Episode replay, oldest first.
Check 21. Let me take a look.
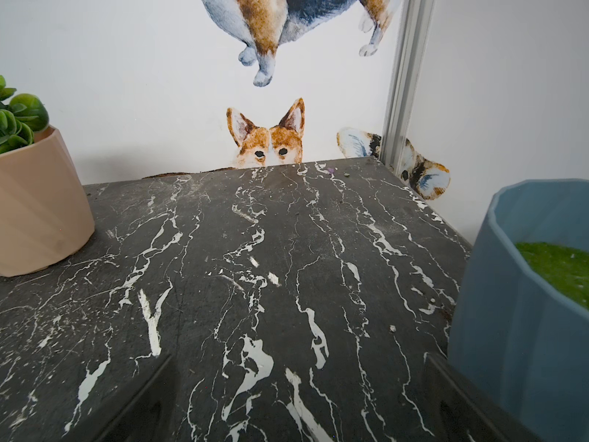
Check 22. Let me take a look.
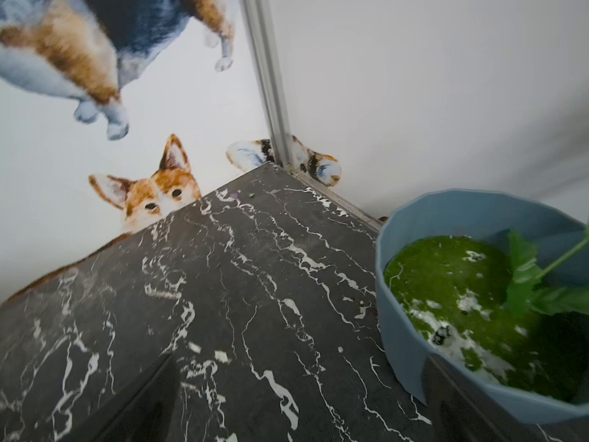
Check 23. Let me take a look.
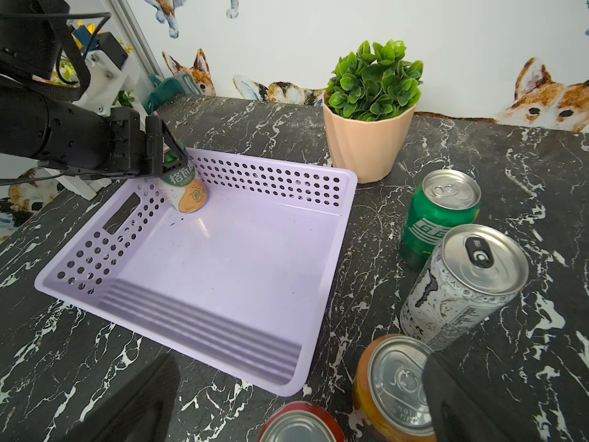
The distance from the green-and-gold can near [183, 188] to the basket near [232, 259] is five inches.
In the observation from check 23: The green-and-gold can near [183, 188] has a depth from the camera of sixteen inches.
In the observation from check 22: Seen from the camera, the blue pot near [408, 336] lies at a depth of five inches.
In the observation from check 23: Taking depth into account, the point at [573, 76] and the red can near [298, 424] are twenty-five inches apart.
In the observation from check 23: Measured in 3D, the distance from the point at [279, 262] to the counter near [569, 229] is sixteen inches.
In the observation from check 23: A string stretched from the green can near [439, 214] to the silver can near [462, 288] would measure four inches.
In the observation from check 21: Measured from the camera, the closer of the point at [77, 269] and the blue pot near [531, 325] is the blue pot near [531, 325].
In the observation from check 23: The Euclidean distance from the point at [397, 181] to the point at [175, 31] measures twenty-six inches.
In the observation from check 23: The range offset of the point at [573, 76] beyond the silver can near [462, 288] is nine inches.
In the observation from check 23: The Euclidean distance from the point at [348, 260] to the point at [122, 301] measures thirteen inches.
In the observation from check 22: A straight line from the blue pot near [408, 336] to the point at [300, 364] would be six inches long.
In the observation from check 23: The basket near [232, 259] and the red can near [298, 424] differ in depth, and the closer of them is the red can.
